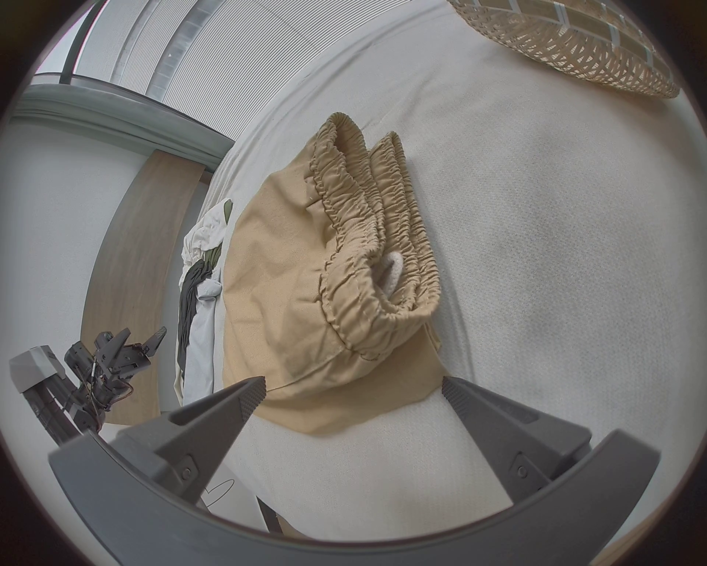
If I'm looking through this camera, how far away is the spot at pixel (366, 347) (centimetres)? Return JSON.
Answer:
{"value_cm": 7.0}
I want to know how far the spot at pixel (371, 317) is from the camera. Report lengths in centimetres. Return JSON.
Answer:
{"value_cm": 6.5}
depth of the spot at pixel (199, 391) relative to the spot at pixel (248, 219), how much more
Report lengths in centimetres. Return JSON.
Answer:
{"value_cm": 11.5}
